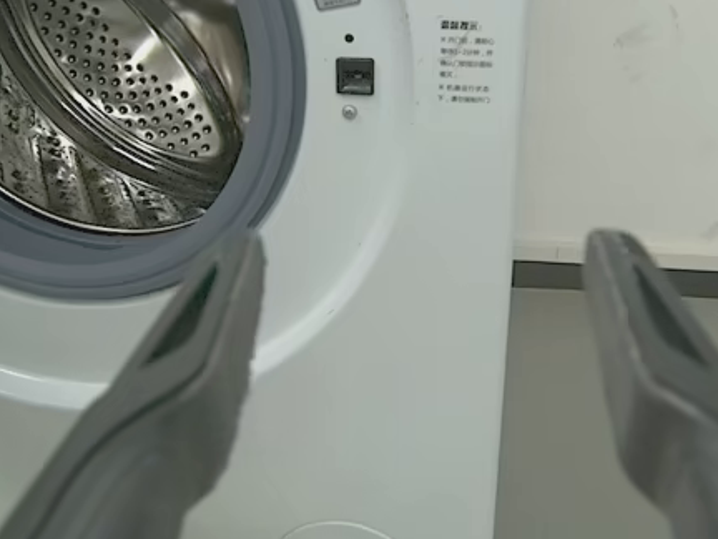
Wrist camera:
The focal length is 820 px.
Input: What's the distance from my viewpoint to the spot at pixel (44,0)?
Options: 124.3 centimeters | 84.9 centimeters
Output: 84.9 centimeters
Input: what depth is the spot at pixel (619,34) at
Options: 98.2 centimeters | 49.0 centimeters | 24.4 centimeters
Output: 98.2 centimeters
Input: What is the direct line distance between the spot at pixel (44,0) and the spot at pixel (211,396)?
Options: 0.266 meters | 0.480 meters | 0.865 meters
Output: 0.865 meters
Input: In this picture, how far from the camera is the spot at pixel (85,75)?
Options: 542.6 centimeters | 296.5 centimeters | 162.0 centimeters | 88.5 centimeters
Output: 88.5 centimeters
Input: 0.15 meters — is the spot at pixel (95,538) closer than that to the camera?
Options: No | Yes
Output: Yes
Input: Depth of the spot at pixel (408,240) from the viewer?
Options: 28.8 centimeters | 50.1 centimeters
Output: 50.1 centimeters
